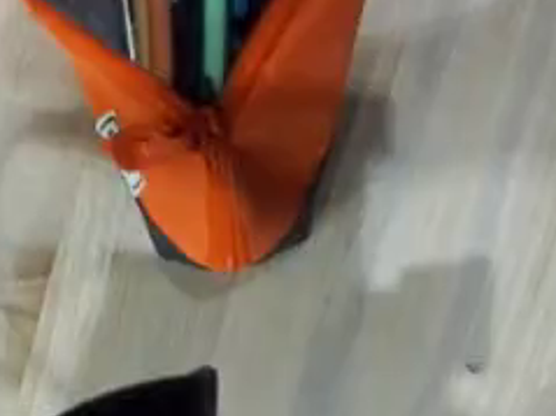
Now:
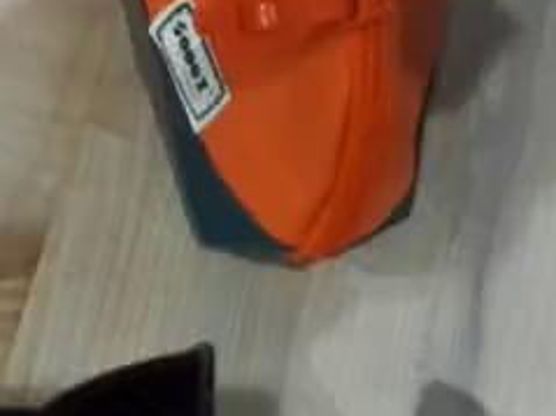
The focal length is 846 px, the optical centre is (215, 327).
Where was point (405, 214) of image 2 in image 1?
[305, 236]
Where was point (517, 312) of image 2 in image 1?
[390, 302]
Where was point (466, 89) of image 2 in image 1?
[372, 127]
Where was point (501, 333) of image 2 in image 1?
[376, 317]
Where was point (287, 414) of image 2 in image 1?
[215, 370]
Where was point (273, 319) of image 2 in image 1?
[209, 306]
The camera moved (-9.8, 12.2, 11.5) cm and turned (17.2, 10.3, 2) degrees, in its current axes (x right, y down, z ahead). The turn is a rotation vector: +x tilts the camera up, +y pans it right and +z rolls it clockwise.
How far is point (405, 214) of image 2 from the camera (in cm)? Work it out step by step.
In image 1: (305, 236)
Lens distortion: small
Without the rotation = (305, 236) rotated by (-17.2, -10.3, -2) degrees = (153, 492)
Disparity in y = 492 - 214 = 278 px
Pixels from centre = 492 - 327 = 165 px
Depth = (focal length · move down - pixels from centre · move ahead) / disparity = (846 · 12.2 - 165 · 11.5) / 278 = (10321.2 - 1897.5) / 278 = 8423.7 / 278 = 30.3 cm
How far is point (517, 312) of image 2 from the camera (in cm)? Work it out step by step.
In image 1: (390, 302)
Lens distortion: small
Without the rotation = (390, 302) rotated by (-17.2, -10.3, -2) degrees = (241, 557)
Disparity in x = 241 - 517 = -276 px
Pixels from centre = 241 - 215 = 26 px
Depth = (focal length · move right - pixels from centre · move ahead) / disparity = (846 · (-9.8) - 26 · 11.5) / (-276) = (-8290.8 - 299) / (-276) = -8589.8 / (-276) = 31.1 cm
